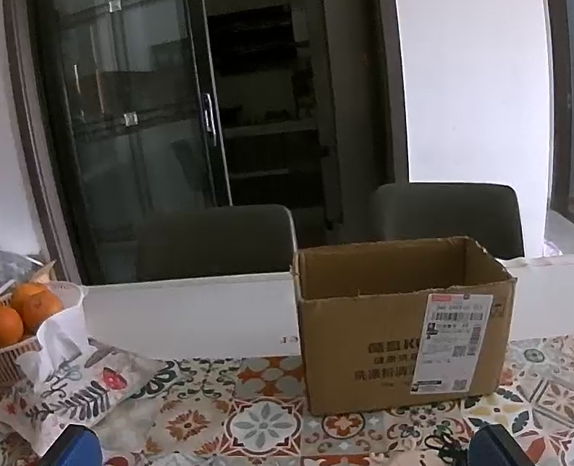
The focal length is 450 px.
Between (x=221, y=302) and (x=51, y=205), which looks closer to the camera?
(x=221, y=302)

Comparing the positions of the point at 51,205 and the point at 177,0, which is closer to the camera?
the point at 177,0

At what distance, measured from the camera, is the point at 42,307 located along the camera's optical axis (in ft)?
2.02

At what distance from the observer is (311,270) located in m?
0.58

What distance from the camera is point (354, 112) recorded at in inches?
71.03

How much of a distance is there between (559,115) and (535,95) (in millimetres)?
2357

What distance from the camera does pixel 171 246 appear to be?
38.48 inches

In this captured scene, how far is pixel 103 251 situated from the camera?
1.99 metres

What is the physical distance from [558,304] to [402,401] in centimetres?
38.7

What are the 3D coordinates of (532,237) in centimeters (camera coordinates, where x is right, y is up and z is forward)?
(103.7, 1.2, 168.9)

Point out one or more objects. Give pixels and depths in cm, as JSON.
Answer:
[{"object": "patterned runner", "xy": [218, 426], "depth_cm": 48.1}, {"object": "tissue pouch", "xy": [73, 390], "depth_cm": 47.8}, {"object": "open cardboard box", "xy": [402, 321], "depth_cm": 43.6}]

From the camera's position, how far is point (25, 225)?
182.3 cm

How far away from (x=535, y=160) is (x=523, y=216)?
243 mm

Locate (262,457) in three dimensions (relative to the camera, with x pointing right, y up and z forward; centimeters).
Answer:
(-2.6, -23.7, 43.0)

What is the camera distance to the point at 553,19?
3055 millimetres

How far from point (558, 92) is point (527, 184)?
7.902ft

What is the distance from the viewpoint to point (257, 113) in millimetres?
3315

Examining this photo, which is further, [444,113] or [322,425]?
[444,113]
